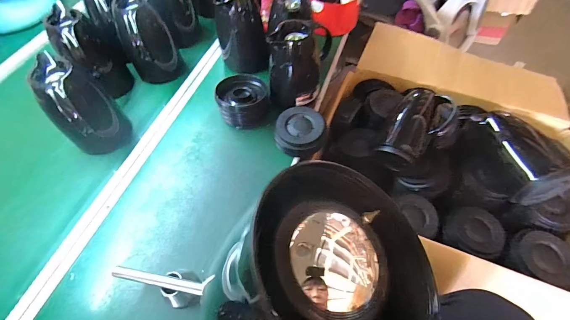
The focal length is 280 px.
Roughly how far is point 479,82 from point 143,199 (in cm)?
96.2

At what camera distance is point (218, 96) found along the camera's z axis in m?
0.67

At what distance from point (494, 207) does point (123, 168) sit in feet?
2.79

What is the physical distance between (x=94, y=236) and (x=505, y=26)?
254.4 centimetres

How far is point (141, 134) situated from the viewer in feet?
2.31

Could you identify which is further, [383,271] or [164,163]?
[164,163]

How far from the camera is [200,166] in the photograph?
65.8 cm

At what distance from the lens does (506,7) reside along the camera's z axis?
5.819 ft

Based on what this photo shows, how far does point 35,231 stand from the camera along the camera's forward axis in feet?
1.83

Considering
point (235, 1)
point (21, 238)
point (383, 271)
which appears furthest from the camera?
point (235, 1)

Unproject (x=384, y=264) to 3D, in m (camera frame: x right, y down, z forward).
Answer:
(0.069, 0.073, 0.197)

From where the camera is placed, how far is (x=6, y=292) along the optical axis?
0.51 meters

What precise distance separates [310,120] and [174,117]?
35.4 cm

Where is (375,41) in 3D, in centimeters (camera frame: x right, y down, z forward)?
(28.8, -37.8, 90.3)

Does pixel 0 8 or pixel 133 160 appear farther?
pixel 0 8

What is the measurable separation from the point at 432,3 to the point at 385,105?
718 millimetres

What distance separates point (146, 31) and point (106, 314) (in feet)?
2.08

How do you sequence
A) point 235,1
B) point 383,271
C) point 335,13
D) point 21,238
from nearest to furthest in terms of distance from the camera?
1. point 383,271
2. point 21,238
3. point 235,1
4. point 335,13

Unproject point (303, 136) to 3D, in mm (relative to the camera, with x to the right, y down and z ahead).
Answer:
(42, -54, 644)

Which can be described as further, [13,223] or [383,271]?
[13,223]

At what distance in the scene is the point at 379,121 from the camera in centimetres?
73.4

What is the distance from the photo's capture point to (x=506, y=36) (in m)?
2.13

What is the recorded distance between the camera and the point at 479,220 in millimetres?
660
